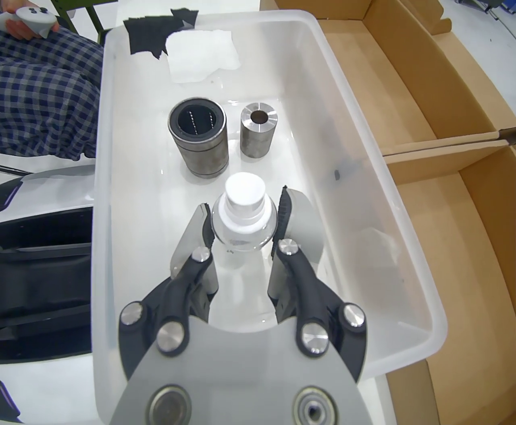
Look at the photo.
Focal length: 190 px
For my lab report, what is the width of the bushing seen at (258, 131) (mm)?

35 millimeters

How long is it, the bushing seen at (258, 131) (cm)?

6.1 centimeters

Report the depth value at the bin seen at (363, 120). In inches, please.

5.6 inches

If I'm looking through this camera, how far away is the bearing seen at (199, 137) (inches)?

6.4 inches

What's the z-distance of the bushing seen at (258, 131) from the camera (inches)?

7.5 inches

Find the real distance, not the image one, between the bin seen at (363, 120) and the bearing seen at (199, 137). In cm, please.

13.2 centimeters

